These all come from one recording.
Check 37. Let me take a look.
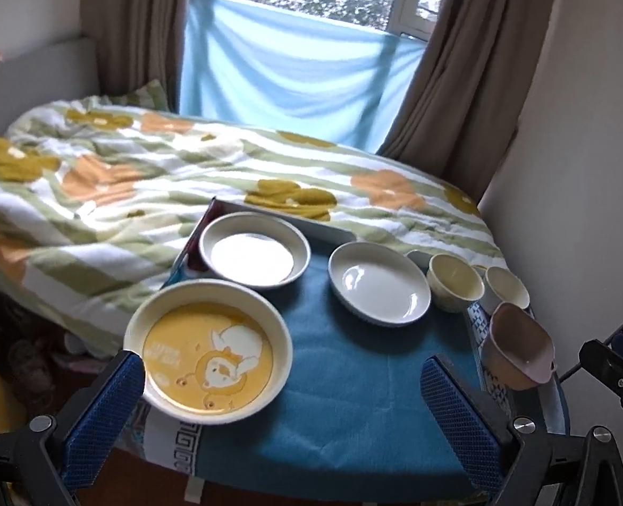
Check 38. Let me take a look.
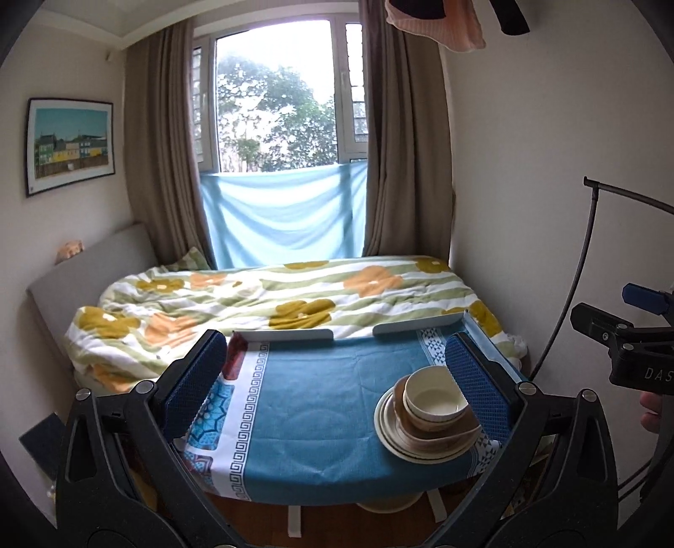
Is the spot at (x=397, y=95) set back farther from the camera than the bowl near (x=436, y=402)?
yes

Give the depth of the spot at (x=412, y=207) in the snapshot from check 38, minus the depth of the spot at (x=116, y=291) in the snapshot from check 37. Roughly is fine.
97 centimeters

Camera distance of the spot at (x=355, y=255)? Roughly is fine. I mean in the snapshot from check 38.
roughly 187 centimeters

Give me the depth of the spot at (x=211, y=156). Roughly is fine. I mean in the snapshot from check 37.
roughly 109 centimeters

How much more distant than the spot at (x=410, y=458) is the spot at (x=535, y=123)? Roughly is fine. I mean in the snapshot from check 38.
roughly 36 centimeters

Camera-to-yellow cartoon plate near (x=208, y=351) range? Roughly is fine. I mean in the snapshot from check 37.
roughly 37 centimeters

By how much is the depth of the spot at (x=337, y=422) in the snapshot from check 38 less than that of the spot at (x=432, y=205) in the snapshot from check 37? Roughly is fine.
79 centimeters

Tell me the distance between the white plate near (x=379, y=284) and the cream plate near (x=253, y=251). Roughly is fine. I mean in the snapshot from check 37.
roughly 22 centimeters

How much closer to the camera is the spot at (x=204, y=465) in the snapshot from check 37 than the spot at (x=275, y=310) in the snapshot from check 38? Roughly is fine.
81 centimeters

